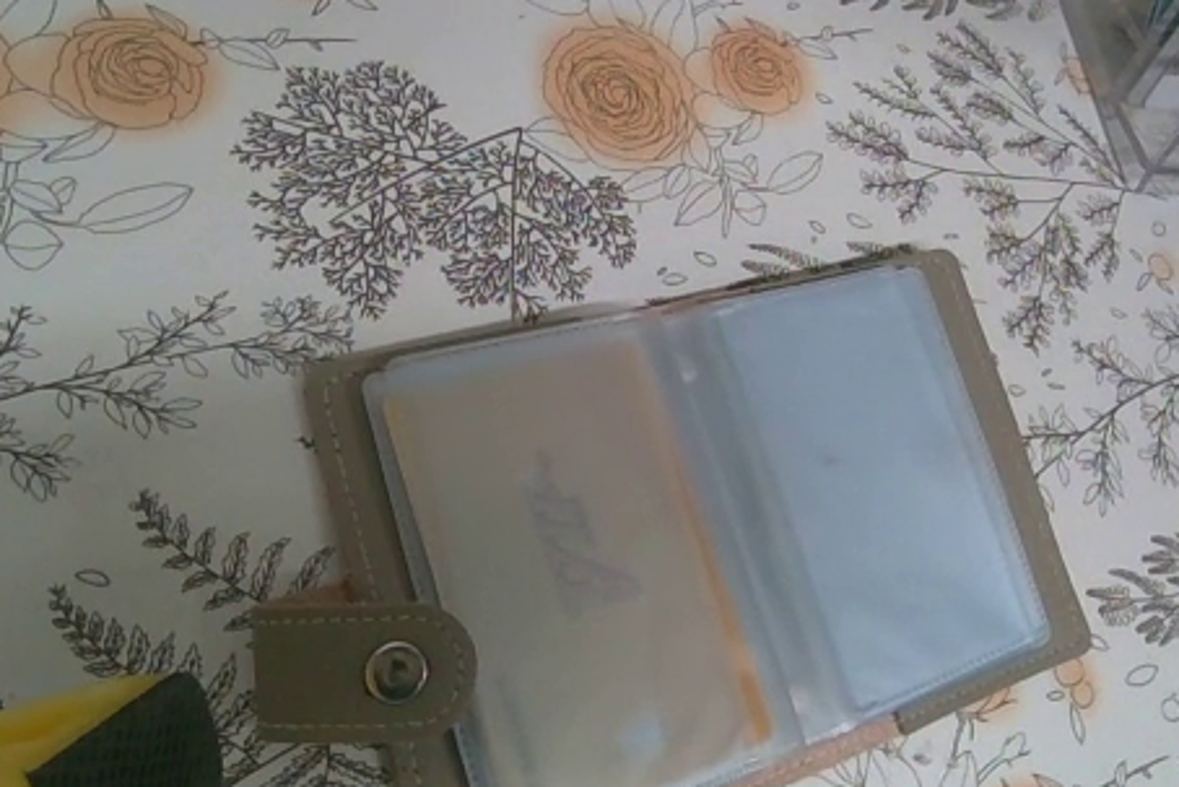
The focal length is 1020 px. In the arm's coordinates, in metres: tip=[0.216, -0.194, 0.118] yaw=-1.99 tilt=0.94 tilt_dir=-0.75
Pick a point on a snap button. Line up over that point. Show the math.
Snap button: at (396, 671)
Going straight down, the gripper lands at: (477, 758)
Gap right in the picture ~ -0.017 m
Gap up in the picture ~ 0.013 m
Picture right, in the arm's axes = (cos(yaw), sin(yaw)) = (cos(-1.99), sin(-1.99)) = (-0.407, -0.913)
Picture up, in the arm's axes = (-sin(yaw), cos(yaw)) = (0.913, -0.407)
Move = gap right * picture right + gap up * picture up = -0.017 * (-0.407, -0.913) + 0.013 * (0.913, -0.407) = (0.019, 0.010) m
Target = tip + move = (0.216, -0.194) + (0.019, 0.010) = (0.235, -0.184) m
Distance to move = sqrt(0.019**2 + 0.010**2) = 0.021 m
Already lined up (within 0.02 m)? 0.021 >= 0.02, so no
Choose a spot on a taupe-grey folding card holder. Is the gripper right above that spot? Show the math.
Taupe-grey folding card holder: at (679, 554)
Going straight down, the gripper lands at: (477, 758)
Gap right in the picture ~ 0.038 m
Gap up in the picture ~ 0.039 m
Picture right, in the arm's axes = (cos(yaw), sin(yaw)) = (cos(-1.99), sin(-1.99)) = (-0.407, -0.913)
Picture up, in the arm's axes = (-sin(yaw), cos(yaw)) = (0.913, -0.407)
Move = gap right * picture right + gap up * picture up = 0.038 * (-0.407, -0.913) + 0.039 * (0.913, -0.407) = (0.020, -0.051) m
Target = tip + move = (0.216, -0.194) + (0.020, -0.051) = (0.236, -0.245) m
Distance to move = sqrt(0.020**2 + (-0.051)**2) = 0.055 m
Lined up (within 0.02 m)? 0.055 >= 0.02, so no
